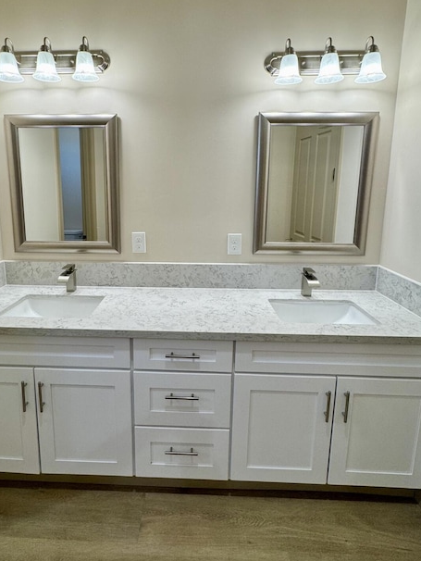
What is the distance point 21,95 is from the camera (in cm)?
156

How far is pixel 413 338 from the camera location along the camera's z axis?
57.0 inches

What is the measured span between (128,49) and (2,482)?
7.36ft

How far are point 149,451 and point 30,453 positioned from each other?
0.54m

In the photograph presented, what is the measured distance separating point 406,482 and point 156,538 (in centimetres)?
110

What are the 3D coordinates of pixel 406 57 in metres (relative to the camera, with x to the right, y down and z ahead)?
(0.96, -1.10, 1.57)

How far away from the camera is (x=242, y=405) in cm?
153

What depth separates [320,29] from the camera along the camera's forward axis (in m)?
1.54

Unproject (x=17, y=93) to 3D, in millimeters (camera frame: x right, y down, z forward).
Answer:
(-1034, -1000, 1559)

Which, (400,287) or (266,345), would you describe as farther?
(400,287)

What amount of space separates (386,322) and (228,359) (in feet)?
2.35

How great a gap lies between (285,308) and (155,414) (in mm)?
827

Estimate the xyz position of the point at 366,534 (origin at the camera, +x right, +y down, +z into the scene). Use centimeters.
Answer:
(64, 104, 161)

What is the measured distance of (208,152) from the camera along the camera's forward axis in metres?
1.70

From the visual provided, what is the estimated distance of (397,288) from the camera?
1.77 meters

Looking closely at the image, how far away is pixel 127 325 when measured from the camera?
1.42 meters

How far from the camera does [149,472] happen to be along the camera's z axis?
162 cm

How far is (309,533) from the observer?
5.20 feet

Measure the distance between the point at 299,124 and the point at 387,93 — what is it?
0.47 metres

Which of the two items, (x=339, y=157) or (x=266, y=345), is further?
(x=339, y=157)
